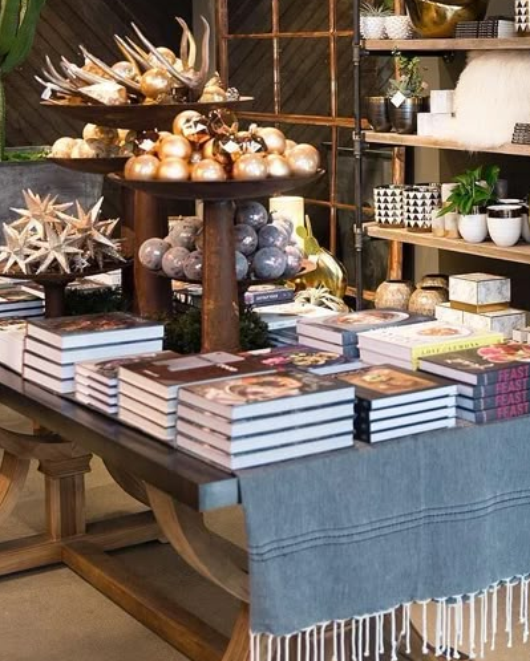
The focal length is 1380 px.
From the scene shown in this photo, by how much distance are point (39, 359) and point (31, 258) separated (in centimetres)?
34

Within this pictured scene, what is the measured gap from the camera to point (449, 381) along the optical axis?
266cm

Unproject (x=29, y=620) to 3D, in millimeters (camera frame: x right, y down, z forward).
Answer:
(-601, 742, 3656)

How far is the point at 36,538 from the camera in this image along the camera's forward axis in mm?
4062

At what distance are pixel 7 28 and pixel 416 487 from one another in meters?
4.33

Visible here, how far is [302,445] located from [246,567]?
1.74 ft

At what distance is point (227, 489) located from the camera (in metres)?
2.37

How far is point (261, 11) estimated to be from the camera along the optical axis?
258 inches

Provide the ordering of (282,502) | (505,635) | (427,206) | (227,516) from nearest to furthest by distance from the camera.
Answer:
1. (282,502)
2. (505,635)
3. (227,516)
4. (427,206)

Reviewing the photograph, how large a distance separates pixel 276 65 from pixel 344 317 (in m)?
3.60

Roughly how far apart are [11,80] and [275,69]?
1378 mm

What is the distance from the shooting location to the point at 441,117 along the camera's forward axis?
5074 millimetres

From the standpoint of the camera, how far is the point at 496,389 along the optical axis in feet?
8.67

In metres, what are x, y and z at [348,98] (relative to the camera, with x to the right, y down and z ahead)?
(0.36, -1.00, 5.93)

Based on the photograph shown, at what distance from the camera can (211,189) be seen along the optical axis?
2.78m

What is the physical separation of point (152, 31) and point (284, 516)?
17.0 feet

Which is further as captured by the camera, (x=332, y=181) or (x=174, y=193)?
(x=332, y=181)

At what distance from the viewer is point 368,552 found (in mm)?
2529

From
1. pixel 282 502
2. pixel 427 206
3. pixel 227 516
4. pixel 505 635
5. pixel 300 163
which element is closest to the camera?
pixel 282 502

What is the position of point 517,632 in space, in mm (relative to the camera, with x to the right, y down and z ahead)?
(634, 756, 3506)

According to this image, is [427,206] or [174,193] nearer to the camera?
[174,193]

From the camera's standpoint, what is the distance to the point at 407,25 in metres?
5.19

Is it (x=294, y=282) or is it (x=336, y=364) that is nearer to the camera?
(x=336, y=364)
